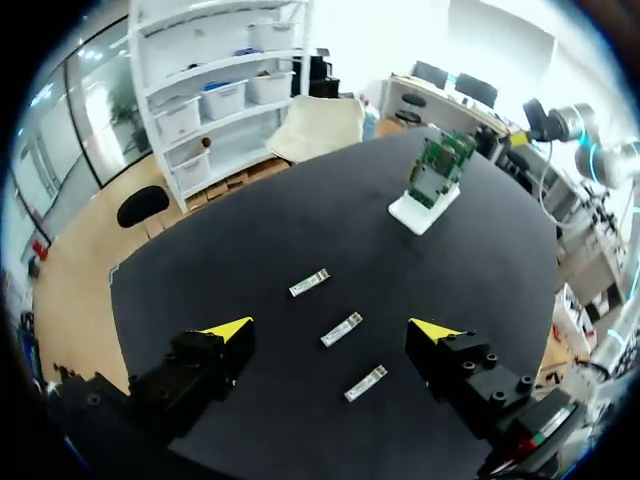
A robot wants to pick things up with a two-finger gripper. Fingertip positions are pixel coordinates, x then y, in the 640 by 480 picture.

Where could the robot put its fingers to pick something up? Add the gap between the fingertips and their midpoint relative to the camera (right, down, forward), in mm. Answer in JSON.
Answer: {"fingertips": [[356, 372], [375, 393]], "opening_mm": 36, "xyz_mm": [42, 161, 204]}

